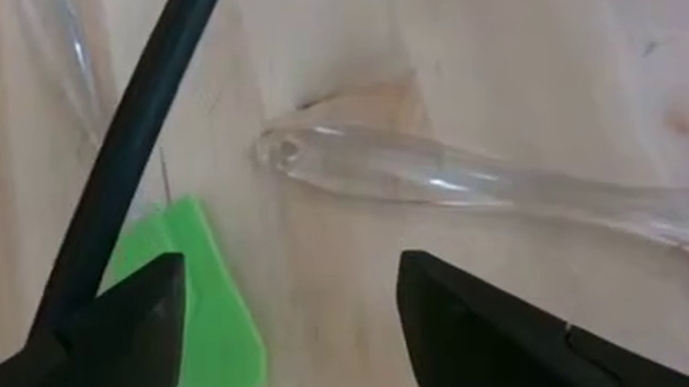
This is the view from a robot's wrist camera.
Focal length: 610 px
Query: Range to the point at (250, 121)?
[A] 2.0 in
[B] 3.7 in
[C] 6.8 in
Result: C
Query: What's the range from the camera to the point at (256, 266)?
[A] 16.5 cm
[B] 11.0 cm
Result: A
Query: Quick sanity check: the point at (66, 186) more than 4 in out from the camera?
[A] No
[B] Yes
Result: B
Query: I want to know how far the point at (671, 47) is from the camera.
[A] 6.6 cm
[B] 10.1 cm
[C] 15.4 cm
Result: C
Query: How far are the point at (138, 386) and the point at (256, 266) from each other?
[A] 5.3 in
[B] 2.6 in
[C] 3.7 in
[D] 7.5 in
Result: C
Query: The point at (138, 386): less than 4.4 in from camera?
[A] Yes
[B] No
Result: A
